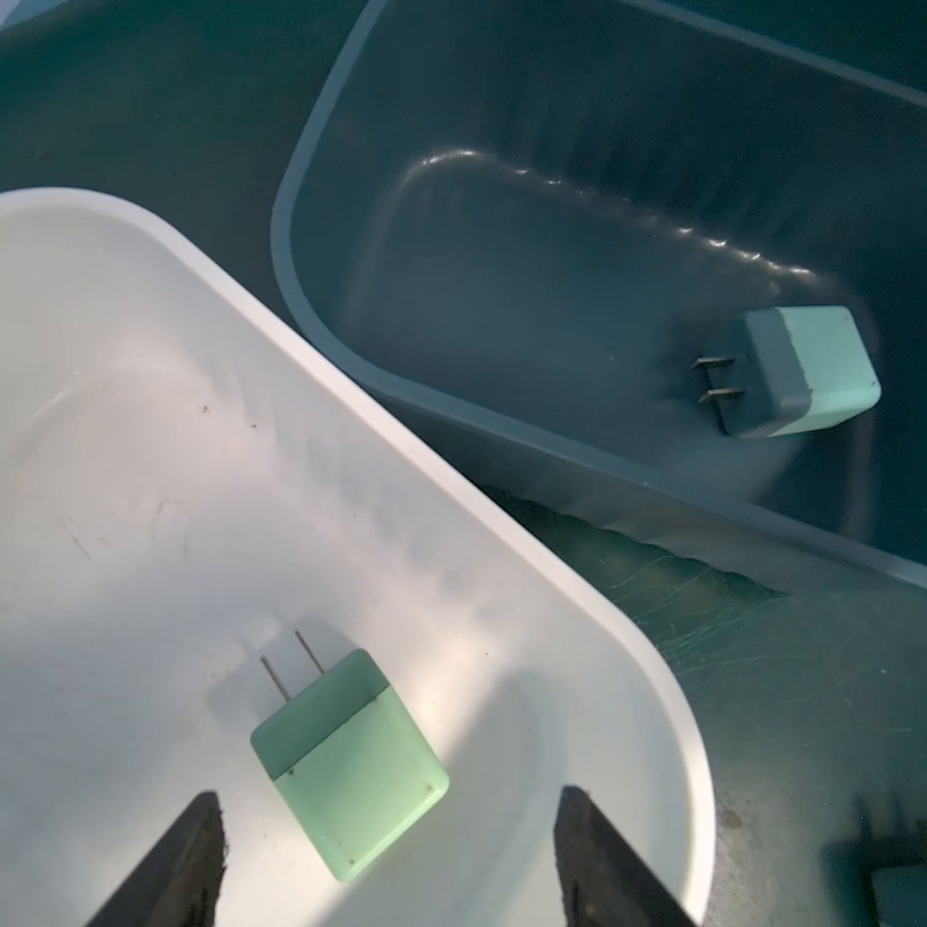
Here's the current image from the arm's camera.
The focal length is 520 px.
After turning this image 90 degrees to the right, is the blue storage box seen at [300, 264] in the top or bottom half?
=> Top.
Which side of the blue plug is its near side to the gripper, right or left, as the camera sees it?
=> Left.
